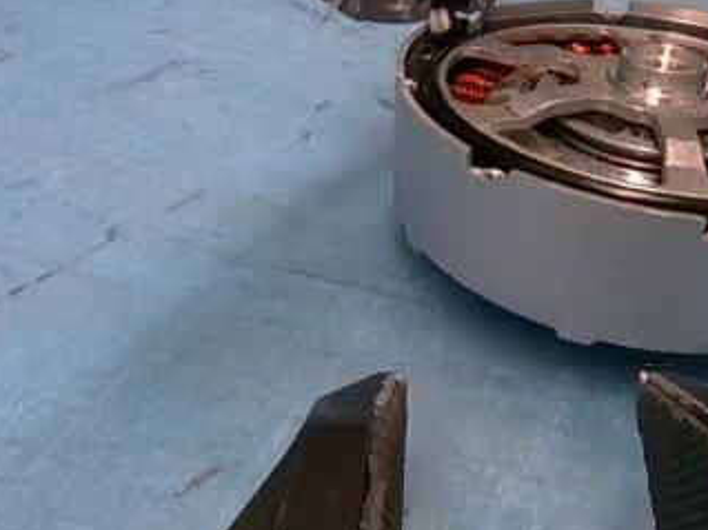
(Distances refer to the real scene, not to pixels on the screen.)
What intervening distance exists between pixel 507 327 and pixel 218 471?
5.6 cm

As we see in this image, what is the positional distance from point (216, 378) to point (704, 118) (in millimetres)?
91

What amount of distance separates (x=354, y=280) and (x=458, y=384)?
33 millimetres

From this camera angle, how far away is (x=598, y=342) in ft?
0.485

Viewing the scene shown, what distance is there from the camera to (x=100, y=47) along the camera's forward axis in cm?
24.8

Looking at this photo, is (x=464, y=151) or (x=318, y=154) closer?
(x=464, y=151)

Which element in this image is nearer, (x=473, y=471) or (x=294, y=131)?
(x=473, y=471)

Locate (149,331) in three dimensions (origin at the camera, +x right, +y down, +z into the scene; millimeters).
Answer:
(-33, 11, 149)

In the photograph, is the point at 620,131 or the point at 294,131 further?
the point at 294,131

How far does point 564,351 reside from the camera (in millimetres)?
145

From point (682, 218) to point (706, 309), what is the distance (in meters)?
0.018

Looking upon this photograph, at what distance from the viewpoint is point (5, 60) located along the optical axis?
0.240 m

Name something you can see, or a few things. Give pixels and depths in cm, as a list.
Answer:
- spoked rotor (658, 107): 14.5 cm

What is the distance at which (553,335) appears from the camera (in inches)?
5.86

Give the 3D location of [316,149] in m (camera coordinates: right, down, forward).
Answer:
(-0.008, -0.026, 0.202)

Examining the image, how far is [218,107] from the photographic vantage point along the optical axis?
0.219 m

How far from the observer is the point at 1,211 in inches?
7.07

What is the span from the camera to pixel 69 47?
0.812ft
